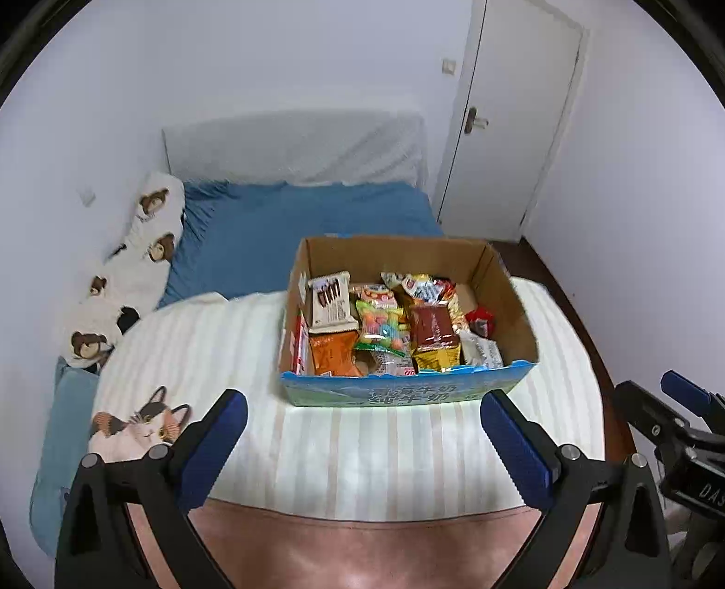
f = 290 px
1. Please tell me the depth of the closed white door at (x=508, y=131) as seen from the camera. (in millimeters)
about 1453 millimeters
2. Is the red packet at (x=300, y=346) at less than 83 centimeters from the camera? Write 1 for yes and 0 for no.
1
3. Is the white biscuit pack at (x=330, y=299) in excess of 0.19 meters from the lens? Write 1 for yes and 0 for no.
1
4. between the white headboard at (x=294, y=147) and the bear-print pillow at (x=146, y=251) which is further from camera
the white headboard
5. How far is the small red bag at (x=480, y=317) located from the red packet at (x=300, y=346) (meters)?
about 0.292 meters
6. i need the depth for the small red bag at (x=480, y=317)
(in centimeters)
about 44.7 centimeters
